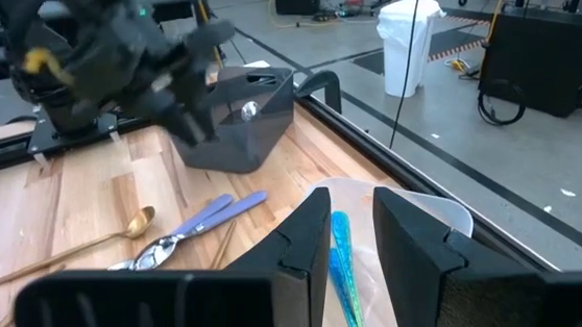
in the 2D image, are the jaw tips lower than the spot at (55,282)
no
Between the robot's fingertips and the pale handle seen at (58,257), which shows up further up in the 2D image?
the robot's fingertips
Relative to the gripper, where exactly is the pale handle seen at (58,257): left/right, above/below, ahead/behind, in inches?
11.8 inches to the left, 7.5 inches down and 7.8 inches forward
